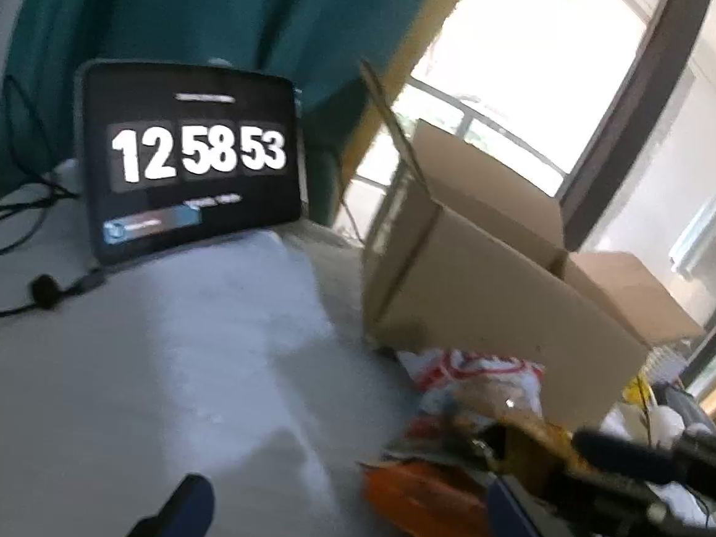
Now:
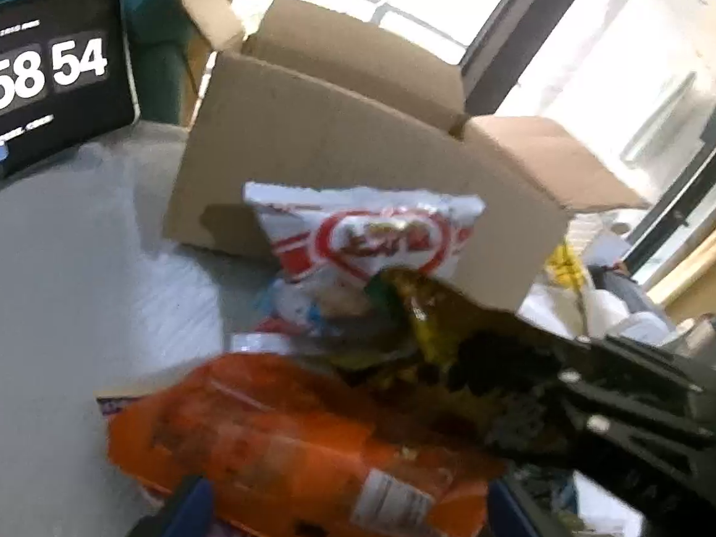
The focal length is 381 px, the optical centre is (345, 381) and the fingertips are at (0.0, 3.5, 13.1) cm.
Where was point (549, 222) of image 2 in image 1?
[632, 356]
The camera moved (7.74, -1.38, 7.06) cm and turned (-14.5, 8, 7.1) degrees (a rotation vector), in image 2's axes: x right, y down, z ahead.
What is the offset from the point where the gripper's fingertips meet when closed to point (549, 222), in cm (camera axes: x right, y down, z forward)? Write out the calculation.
In image 1: (632, 356)
Lens distortion: too large to triangulate
Depth by eye ≈ 23.3 cm
Right of the camera ≈ 15.0 cm
Down from the camera ≈ -11.6 cm
From the fingertips = (right, down, depth) - fingertips = (15.0, -11.6, 23.3) - (0.0, 3.5, 13.1) = (15.0, -15.1, 10.2) cm
Is that point where the fingertips would close? no
